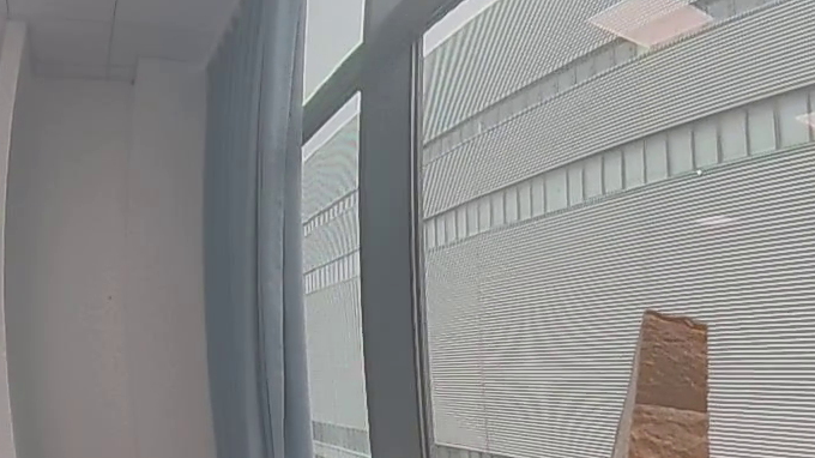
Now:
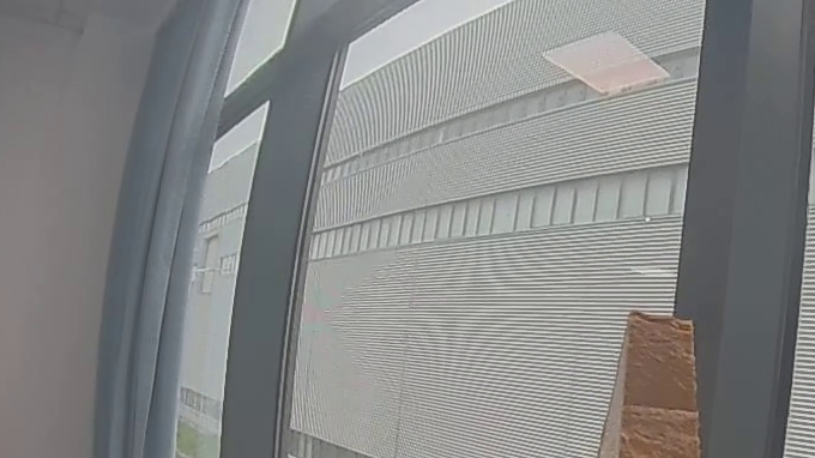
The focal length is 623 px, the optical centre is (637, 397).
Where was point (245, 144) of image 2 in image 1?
[337, 143]
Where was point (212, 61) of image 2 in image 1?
[284, 77]
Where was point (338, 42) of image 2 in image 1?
[415, 31]
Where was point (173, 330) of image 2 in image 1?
[295, 332]
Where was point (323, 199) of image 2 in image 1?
[433, 178]
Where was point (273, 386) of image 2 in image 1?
[413, 360]
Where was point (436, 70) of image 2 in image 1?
[533, 35]
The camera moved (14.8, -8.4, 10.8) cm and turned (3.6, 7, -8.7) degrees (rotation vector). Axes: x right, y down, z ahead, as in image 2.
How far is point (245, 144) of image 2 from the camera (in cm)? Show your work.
In image 1: (337, 143)
Lens distortion: too large to triangulate
Depth ≈ 188.6 cm
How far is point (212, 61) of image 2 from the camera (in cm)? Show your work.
In image 1: (284, 77)
Lens distortion: too large to triangulate
Depth ≈ 185.7 cm
